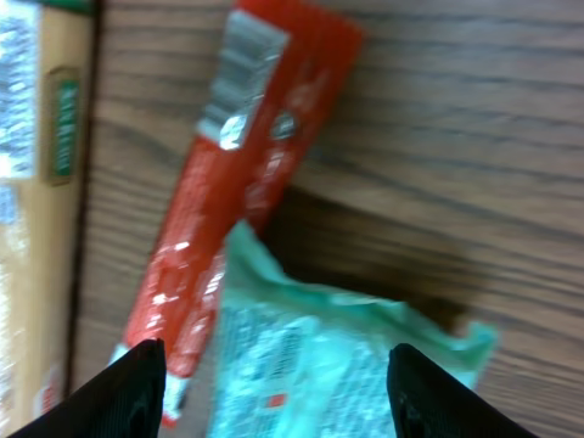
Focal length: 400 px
Let me check the distance from the spot at column 364, row 416 to the spot at column 192, row 121.
(A) 21 centimeters
(B) 5 centimeters
(C) 10 centimeters
(D) 2 centimeters
(C) 10 centimeters

Distance of the spot at column 114, row 341 from the lens?
(A) 7 centimeters
(B) 4 centimeters
(C) 15 centimeters
(C) 15 centimeters

Tell me if the spot at column 192, row 121 is nearer to the camera than 20 centimeters.
(A) Yes
(B) No
(A) Yes

Quick one: depth of the spot at column 183, row 28?
(A) 20 centimeters
(B) 11 centimeters
(B) 11 centimeters

Report the depth value at the spot at column 312, row 29.
(A) 5 centimeters
(B) 10 centimeters
(B) 10 centimeters

